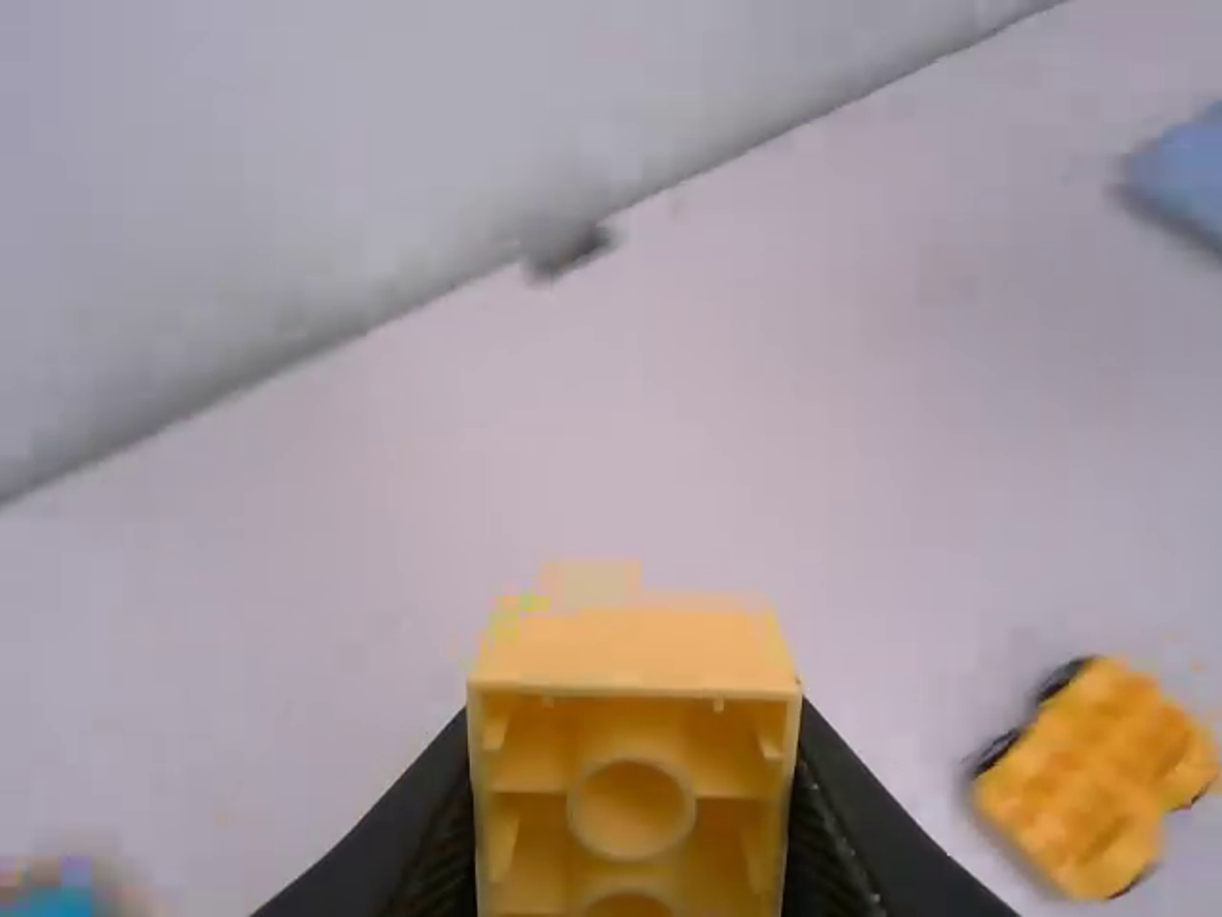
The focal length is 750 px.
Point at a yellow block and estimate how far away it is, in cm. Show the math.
Position in the image: (634, 660)
Endpoints: (466, 740), (799, 740)
Size in pixels = 799 − 466 = 333 px
Actual size ≈ 3.4 cm
Depth = focal length × actual size / size in pixels = 750 × 3.4 / 333 = 7.7 cm
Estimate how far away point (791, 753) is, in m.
0.07
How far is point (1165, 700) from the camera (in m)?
0.30
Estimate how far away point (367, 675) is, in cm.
33.0
